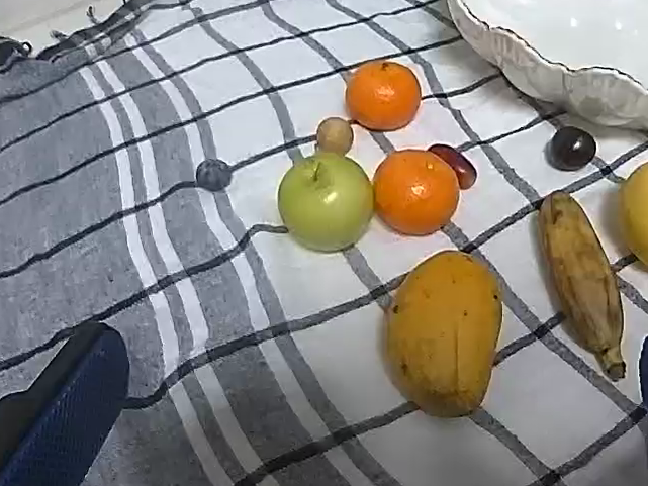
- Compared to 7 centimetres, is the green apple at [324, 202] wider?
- no
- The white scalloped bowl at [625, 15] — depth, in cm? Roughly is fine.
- ~50 centimetres
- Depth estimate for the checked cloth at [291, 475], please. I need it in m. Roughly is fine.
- ~0.23 metres
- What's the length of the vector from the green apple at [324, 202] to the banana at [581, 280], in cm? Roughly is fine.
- ~13 centimetres
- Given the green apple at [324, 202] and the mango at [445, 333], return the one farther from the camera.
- the green apple
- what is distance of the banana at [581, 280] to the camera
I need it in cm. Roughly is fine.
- ~28 centimetres
